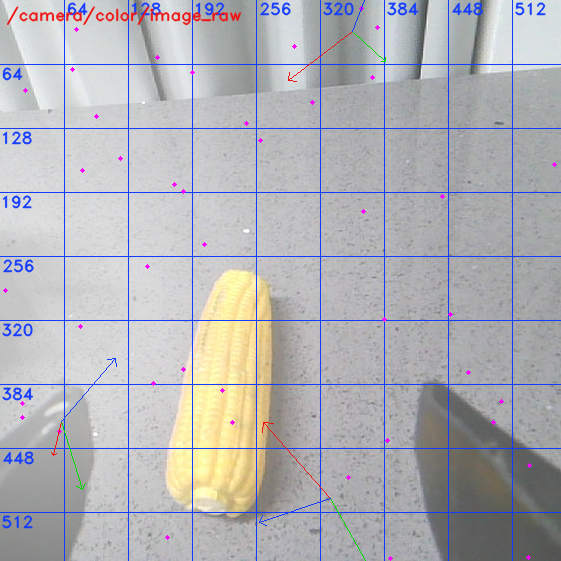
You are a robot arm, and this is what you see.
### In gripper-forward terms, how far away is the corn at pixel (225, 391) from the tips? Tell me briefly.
About 16 cm, forward only.

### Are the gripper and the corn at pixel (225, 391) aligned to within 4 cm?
No

